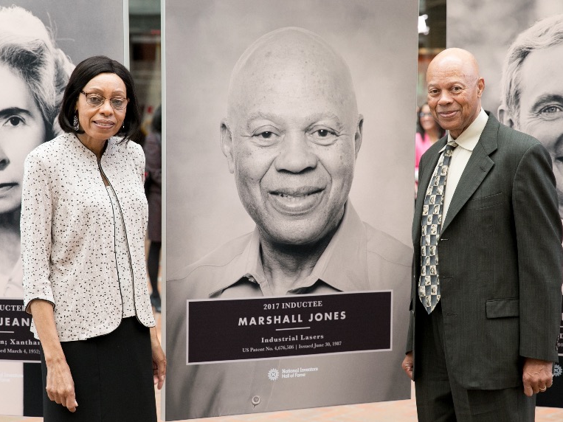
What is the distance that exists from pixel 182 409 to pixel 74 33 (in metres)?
1.84

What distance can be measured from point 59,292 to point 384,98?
203 centimetres

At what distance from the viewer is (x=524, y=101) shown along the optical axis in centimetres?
388

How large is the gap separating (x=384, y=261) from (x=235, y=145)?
0.98m

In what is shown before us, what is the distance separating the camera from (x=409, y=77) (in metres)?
3.89

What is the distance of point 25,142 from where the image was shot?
12.0 feet

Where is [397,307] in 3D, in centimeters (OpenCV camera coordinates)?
(60, 50, 396)

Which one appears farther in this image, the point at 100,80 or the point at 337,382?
the point at 337,382

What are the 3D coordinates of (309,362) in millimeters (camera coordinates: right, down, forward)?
(140, 756, 3834)

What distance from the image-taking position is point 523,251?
2.57 meters

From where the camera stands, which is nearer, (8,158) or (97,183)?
(97,183)

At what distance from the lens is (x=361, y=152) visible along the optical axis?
12.6 ft

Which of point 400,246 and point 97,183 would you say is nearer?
point 97,183

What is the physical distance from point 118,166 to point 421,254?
3.77 ft

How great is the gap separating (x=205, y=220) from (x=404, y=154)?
1087mm

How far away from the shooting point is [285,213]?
12.3 feet

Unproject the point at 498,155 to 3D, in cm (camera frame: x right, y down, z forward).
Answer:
(75, -19, 264)

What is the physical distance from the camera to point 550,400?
13.1ft

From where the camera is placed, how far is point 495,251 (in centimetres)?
263

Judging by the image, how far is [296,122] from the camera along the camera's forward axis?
12.1 feet

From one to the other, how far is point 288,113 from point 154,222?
474 centimetres
